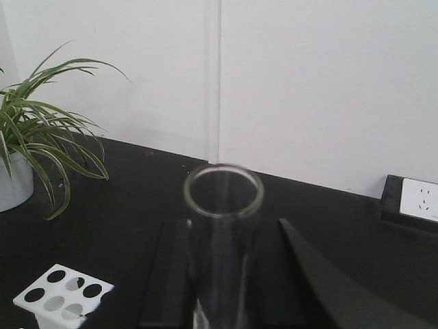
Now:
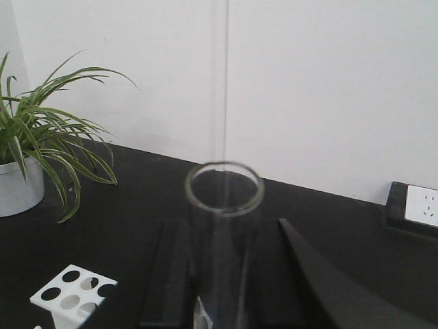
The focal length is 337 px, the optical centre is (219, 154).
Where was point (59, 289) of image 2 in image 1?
[43, 290]
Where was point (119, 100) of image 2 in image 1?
[110, 93]
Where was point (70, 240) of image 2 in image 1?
[58, 237]
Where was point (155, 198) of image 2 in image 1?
[146, 193]
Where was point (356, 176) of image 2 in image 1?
[352, 170]
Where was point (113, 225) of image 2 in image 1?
[104, 222]
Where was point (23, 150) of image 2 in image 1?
[9, 145]
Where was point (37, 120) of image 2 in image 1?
[25, 114]
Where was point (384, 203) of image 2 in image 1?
[379, 197]
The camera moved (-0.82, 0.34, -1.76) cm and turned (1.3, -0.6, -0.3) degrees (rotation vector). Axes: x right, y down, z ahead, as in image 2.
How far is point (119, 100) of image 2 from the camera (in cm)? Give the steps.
Match in image 1: (110, 93)
Lens distortion: small
Without the rotation = (110, 93) rotated by (-1.3, 0.6, 0.3) degrees = (115, 100)
Parallax in x = 115 - 119 = -4 px, too small to triangulate
Estimated depth ~ 104.0 cm
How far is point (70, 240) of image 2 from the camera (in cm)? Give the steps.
Match in image 1: (58, 237)
Lens distortion: small
Without the rotation = (58, 237) rotated by (-1.3, 0.6, 0.3) degrees = (61, 244)
Parallax in x = 61 - 70 = -9 px, too small to triangulate
Estimated depth ~ 67.5 cm
